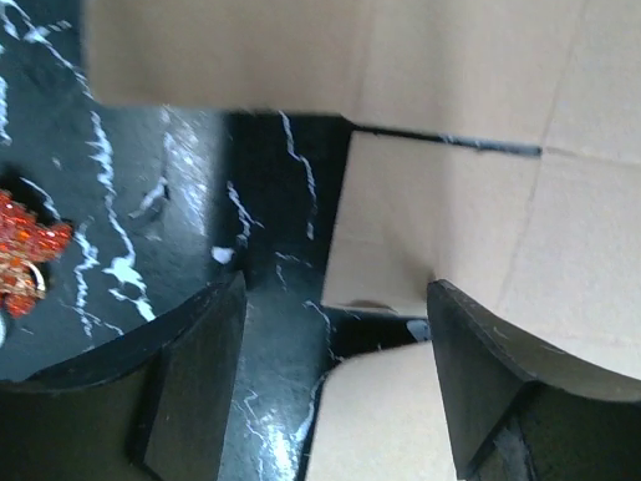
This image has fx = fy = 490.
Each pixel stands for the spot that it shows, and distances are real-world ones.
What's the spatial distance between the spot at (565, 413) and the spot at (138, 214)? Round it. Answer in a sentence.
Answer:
Going straight from the spot at (565, 413) to the spot at (138, 214) covers 12 centimetres.
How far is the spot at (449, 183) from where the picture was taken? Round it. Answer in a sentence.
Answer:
The camera sees the spot at (449, 183) at a depth of 14 centimetres.
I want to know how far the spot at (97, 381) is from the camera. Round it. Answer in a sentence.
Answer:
From where the picture was taken, the spot at (97, 381) is about 7 centimetres away.
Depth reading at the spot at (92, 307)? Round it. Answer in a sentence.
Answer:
Measured from the camera, the spot at (92, 307) is 16 centimetres away.
